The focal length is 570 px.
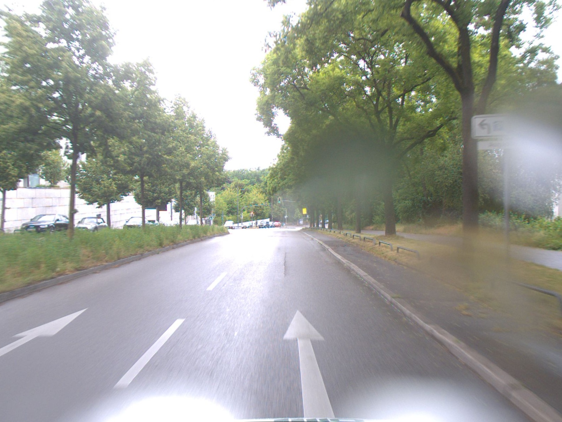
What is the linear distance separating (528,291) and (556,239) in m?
10.9

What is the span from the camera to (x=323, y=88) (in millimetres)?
25429

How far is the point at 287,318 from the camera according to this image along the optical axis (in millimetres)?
8060

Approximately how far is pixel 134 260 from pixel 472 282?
10795 millimetres

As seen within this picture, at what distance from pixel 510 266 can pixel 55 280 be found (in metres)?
9.65

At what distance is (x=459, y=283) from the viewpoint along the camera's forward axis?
10.6 metres

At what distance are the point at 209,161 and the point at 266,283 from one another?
22.3 m

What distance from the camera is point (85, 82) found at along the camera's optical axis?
667 inches

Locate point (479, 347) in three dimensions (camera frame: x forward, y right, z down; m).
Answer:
(5.94, 2.09, 1.36)

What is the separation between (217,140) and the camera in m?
33.5

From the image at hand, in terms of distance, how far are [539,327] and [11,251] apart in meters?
10.4

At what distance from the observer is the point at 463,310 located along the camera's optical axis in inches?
329

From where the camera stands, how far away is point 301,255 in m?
19.7

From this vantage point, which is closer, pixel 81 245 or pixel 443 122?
pixel 81 245

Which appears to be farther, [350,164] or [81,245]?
[350,164]

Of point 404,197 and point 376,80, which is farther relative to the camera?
point 404,197

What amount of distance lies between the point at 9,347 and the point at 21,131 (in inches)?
389

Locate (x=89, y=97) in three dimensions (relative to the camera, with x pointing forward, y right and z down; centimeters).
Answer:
(1504, -506, -285)

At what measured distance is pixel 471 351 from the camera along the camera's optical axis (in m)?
5.76

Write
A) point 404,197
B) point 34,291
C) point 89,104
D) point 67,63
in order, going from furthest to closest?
point 404,197 > point 89,104 > point 67,63 > point 34,291

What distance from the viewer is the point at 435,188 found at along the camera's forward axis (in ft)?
112

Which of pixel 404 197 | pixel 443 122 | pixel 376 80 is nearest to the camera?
pixel 376 80

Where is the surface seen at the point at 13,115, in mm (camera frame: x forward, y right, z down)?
(15745, -7378, -2502)
